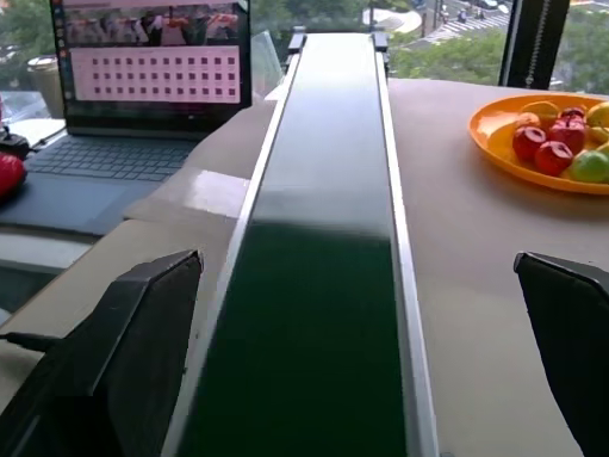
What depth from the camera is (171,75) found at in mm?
743

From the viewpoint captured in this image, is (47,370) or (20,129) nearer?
(47,370)

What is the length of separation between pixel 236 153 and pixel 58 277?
0.705 feet

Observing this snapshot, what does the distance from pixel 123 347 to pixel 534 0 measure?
3.399 feet

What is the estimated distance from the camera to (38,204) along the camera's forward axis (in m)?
0.61

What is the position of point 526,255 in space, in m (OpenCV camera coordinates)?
(0.048, 0.006, 0.101)

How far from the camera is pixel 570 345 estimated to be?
8.2 centimetres

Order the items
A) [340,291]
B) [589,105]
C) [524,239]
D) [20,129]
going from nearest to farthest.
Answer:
1. [340,291]
2. [524,239]
3. [589,105]
4. [20,129]

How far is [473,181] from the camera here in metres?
0.42

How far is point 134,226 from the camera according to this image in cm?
39.5

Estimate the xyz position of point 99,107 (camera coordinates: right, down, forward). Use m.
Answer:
(-0.339, -0.199, 0.796)

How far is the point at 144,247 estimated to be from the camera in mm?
368

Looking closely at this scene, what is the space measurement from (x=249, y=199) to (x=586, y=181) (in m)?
0.29

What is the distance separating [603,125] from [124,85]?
2.215 feet

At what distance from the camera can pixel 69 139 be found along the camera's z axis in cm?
79.7

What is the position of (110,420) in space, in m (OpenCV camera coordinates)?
(-0.025, 0.025, 0.061)

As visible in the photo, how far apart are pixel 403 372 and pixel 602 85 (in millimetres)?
1433

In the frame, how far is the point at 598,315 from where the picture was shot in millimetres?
74

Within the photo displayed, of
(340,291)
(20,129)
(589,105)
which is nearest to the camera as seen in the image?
(340,291)

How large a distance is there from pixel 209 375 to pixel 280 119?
24.6 cm

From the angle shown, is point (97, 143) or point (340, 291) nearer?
point (340, 291)

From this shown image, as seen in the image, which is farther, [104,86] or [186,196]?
[104,86]

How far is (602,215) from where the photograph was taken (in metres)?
0.37
